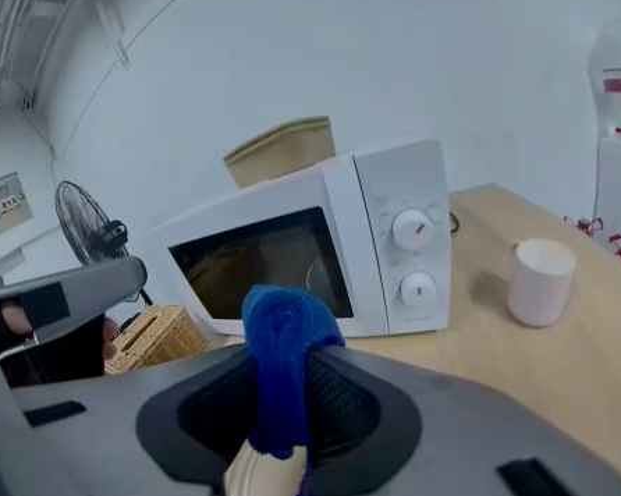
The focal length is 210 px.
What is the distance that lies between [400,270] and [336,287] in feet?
0.27

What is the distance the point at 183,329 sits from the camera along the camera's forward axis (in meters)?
0.35

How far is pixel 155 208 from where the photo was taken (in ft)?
4.05

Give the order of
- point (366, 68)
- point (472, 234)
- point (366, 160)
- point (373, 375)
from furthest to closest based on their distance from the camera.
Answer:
1. point (366, 68)
2. point (472, 234)
3. point (366, 160)
4. point (373, 375)

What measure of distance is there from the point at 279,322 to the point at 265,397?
0.134 feet

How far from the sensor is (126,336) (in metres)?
0.31

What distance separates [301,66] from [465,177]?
815mm

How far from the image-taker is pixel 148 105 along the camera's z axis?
2.903ft

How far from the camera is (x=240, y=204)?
239 millimetres

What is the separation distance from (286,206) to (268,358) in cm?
16.8

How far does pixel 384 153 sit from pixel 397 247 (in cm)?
9.7

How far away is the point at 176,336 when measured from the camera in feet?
1.09

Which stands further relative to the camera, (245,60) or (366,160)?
(245,60)

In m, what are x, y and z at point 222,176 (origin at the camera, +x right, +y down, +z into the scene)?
(-0.460, -0.381, 1.014)

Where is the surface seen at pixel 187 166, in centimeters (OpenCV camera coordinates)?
(-69.2, -46.8, 102.8)

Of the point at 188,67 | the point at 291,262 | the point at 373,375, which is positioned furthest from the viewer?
the point at 188,67

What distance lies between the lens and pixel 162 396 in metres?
0.05

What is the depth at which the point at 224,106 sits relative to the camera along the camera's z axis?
2.743 ft

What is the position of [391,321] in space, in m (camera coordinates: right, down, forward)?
(0.111, 0.098, 0.274)

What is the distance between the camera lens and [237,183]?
1.040 feet

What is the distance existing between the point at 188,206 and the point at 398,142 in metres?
1.29

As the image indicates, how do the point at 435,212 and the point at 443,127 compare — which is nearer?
the point at 435,212

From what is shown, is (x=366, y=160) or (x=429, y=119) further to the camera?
(x=429, y=119)
